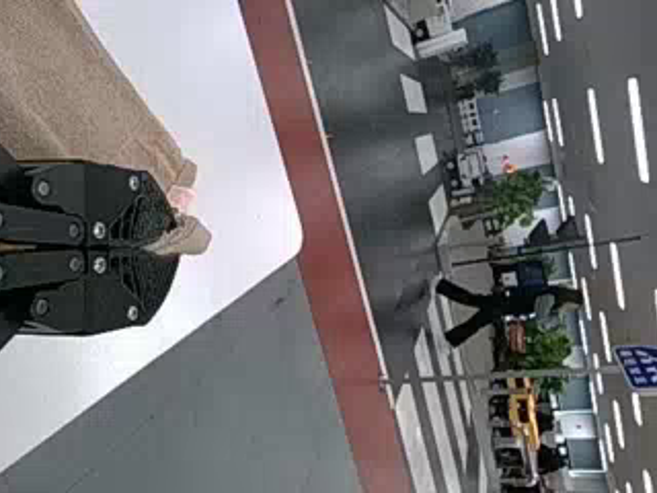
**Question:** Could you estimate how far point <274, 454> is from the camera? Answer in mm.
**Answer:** 2005 mm

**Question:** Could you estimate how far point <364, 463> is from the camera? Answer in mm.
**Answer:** 2860 mm

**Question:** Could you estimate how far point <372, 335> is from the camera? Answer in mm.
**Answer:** 3403 mm

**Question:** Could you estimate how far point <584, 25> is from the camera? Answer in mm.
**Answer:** 7140 mm

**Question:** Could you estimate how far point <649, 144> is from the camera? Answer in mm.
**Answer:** 5151 mm

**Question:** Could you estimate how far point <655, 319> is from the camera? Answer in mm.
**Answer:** 6131 mm

